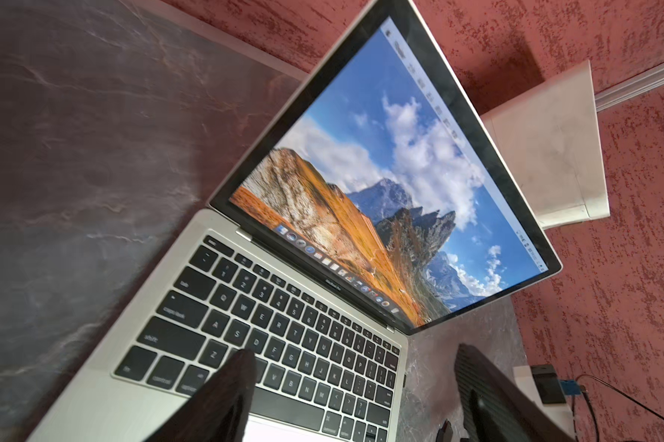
Operator: By how much, and which way, is the laptop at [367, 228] off to the side of the gripper (centimeters)? Leave out the unit. Use signs: + is left.
Robot: -1.1
Operator: How much farther forward along the gripper's pointing direction is the laptop than the fingertips (centimeters)? Leave out the unit.
Robot: 14.7
